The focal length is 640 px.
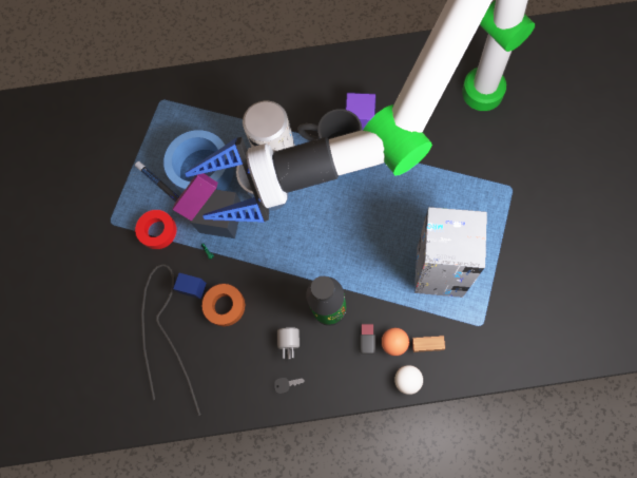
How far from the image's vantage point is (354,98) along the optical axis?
1019 millimetres

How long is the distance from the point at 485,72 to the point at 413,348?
16.97 inches

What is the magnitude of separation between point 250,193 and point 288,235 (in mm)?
114

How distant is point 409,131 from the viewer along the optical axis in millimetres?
658

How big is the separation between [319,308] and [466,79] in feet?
1.514

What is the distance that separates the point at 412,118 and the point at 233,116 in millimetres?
493

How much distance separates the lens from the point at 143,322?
988 millimetres

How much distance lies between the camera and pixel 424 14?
6.484ft

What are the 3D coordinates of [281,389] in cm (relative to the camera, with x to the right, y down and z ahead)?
(-5.4, 21.9, 94.5)

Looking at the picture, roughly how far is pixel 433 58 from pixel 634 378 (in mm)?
1335

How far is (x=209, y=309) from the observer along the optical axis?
0.969 metres

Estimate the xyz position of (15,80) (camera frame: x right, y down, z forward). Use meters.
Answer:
(-0.941, -0.492, 2.013)

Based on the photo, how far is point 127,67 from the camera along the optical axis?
1.998 m

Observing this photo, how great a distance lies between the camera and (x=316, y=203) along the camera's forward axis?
3.356 feet

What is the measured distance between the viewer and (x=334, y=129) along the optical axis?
103.8 centimetres

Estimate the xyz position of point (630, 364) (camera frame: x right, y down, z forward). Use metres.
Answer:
(0.453, 0.182, 0.920)

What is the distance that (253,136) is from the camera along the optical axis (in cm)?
93.0
